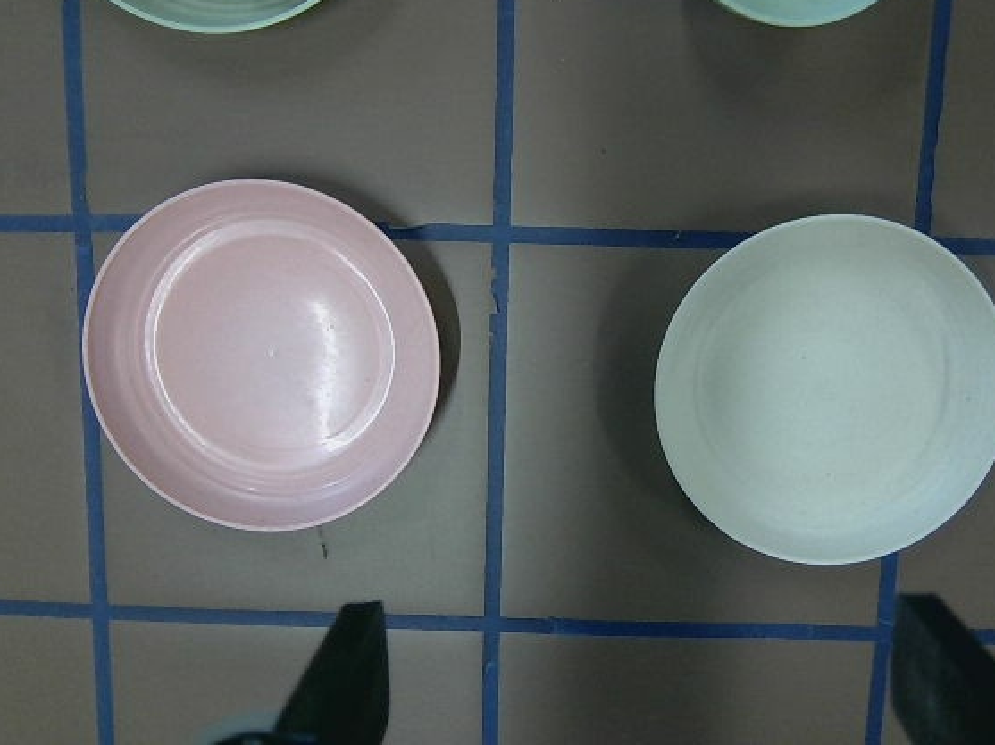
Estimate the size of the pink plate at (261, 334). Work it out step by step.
Real span ≈ 20.7 cm
Edge pixels: (84, 355), (438, 355)
Span in the image = 438 - 84 = 354 px
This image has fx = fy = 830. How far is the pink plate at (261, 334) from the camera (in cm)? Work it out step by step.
Depth = focal length × real span / span in the image = 830 × 20.7 / 354 = 48.5 cm
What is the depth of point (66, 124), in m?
0.476
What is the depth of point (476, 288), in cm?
48.8
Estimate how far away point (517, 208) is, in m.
0.481
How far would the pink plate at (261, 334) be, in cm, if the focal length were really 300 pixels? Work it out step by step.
Depth = focal length × real span / span in the image = 300 × 20.7 / 354 = 17.5 cm
